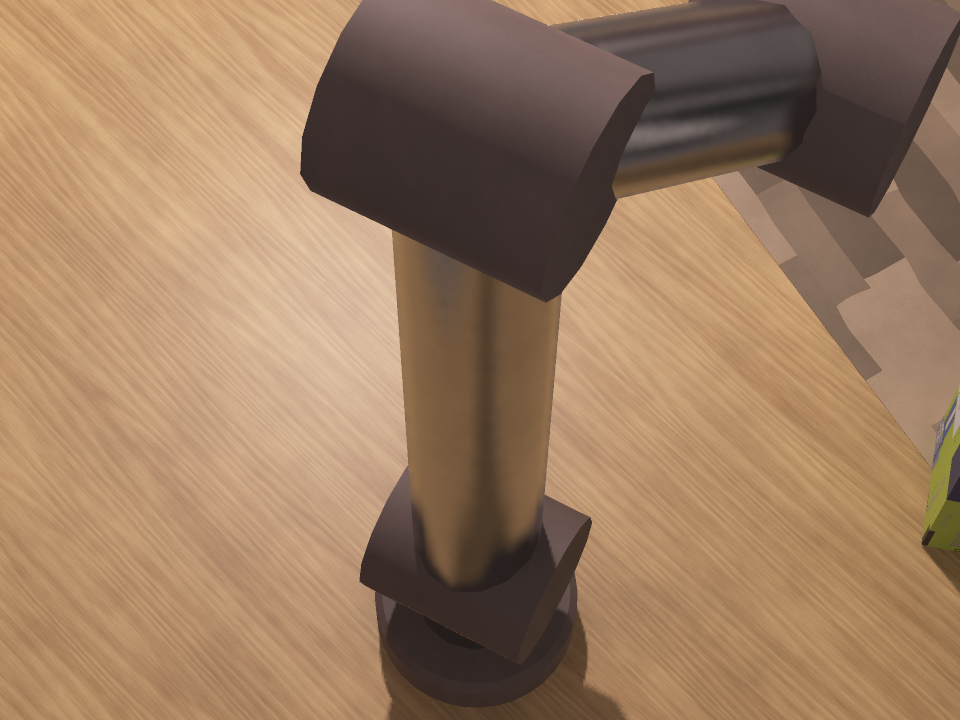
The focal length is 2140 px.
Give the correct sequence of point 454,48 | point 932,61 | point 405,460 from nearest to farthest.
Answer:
point 454,48 → point 932,61 → point 405,460

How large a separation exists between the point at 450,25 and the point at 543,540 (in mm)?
401

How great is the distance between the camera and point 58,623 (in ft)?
3.724

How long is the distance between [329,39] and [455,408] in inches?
20.63

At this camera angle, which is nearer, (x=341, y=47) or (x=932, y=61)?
(x=341, y=47)

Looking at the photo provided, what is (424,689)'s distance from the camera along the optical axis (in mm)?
1108

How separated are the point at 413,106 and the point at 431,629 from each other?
495mm

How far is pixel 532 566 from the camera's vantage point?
1006 mm

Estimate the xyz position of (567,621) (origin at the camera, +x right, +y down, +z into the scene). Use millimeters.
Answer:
(45, 135, 1101)

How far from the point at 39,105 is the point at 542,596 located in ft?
1.550

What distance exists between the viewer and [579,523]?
1.025 meters

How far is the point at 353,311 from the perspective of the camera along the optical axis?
47.75 inches

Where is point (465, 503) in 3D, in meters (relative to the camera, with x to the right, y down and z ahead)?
(-0.006, 0.061, 0.907)

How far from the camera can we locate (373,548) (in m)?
1.024

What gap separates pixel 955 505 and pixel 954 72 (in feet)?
1.018

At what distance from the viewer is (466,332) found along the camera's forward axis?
2.475ft

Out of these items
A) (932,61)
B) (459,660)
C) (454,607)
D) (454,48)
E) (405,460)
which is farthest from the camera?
(405,460)

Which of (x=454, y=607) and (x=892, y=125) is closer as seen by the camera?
(x=892, y=125)

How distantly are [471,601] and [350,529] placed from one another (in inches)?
6.30

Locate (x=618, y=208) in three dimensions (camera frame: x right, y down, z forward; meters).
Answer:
(0.080, -0.088, 1.241)

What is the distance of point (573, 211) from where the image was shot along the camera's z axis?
2.157ft

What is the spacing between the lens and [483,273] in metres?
0.711

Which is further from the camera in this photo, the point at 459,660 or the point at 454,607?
the point at 459,660
